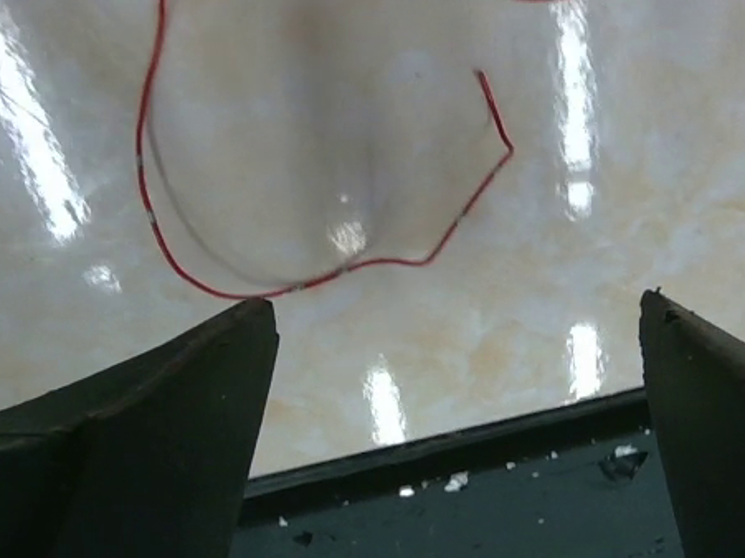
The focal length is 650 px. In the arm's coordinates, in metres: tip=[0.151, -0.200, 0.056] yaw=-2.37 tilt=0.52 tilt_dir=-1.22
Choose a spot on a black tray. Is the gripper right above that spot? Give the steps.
Black tray: at (557, 532)
Going straight down, the gripper lands at: (418, 233)
Gap right in the image ~ 0.051 m
Gap up in the image ~ -0.134 m
Image right, in the arm's axes = (cos(yaw), sin(yaw)) = (cos(-2.37), sin(-2.37)) = (-0.717, -0.697)
Image up, in the arm's axes = (-sin(yaw), cos(yaw)) = (0.697, -0.717)
Move = gap right * image right + gap up * image up = 0.051 * (-0.717, -0.697) + (-0.134) * (0.697, -0.717) = (-0.130, 0.061) m
New position = tip + move = (0.151, -0.200) + (-0.130, 0.061) = (0.021, -0.139) m
Distance to move = sqrt((-0.130)**2 + 0.061**2) = 0.144 m
Lined up (within 0.02 m)? 0.144 >= 0.02, so no
